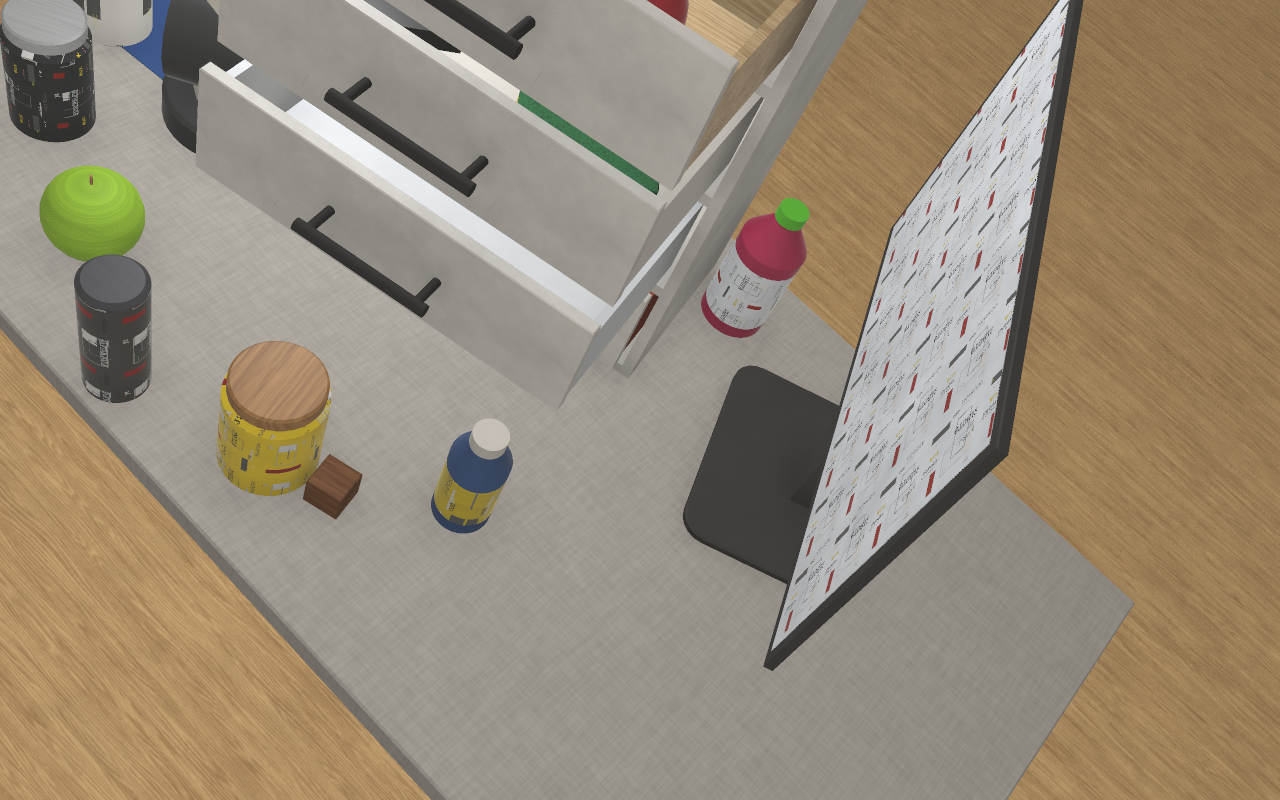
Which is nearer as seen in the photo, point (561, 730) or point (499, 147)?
point (499, 147)

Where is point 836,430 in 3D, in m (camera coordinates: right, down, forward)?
(0.170, 0.026, 1.050)

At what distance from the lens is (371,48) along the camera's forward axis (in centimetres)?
83.0

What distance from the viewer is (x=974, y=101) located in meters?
3.097

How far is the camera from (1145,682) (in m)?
2.242

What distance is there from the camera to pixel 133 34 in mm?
1192

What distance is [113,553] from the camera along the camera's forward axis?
1765 millimetres

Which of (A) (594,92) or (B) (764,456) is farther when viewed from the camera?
(B) (764,456)

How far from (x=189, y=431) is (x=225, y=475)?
54mm

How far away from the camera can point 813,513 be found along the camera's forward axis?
99.0cm

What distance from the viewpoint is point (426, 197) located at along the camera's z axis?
1.042 meters

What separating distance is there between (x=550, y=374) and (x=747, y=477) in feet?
0.938

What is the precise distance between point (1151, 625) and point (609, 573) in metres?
1.642

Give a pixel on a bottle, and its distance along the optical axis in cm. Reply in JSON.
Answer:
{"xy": [473, 477], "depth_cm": 96.1}

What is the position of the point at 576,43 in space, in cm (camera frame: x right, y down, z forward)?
(-3.9, -22.1, 75.1)

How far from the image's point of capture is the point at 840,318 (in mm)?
2511

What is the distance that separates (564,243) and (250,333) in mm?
361

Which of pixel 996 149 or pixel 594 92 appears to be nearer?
pixel 594 92
